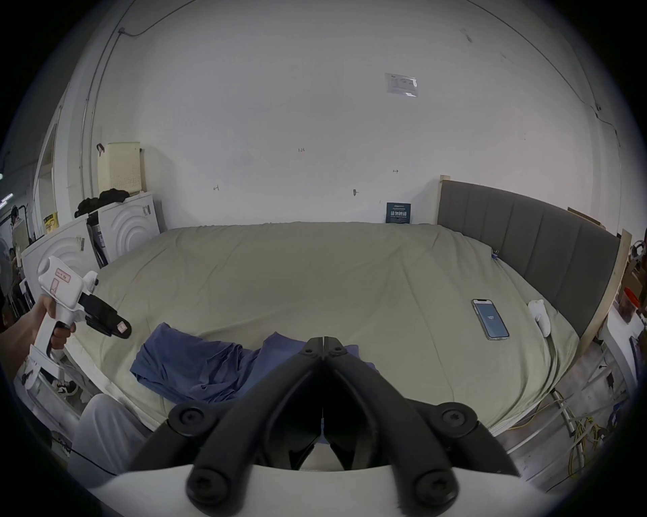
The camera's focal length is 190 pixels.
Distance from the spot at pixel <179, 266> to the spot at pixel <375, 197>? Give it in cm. 117.7 cm
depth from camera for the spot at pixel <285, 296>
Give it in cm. 48.1 cm
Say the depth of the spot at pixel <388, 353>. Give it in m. 0.316 m
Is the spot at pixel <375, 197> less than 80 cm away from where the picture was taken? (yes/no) no
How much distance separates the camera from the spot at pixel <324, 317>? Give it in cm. 41.0 cm
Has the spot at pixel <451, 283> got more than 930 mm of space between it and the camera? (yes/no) no
